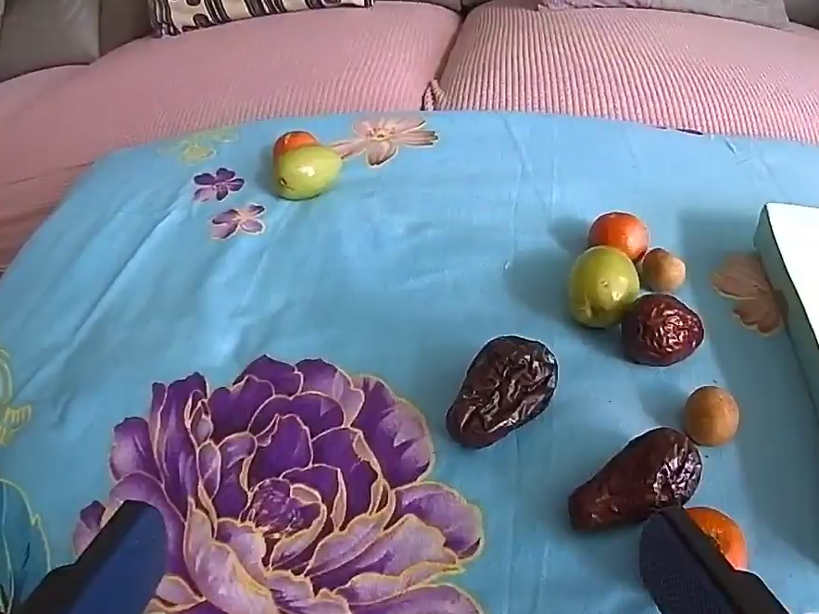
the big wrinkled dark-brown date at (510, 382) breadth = 35mm
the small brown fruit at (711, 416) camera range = 215mm
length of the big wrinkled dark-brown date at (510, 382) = 51mm
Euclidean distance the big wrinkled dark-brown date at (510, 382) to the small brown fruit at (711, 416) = 90mm
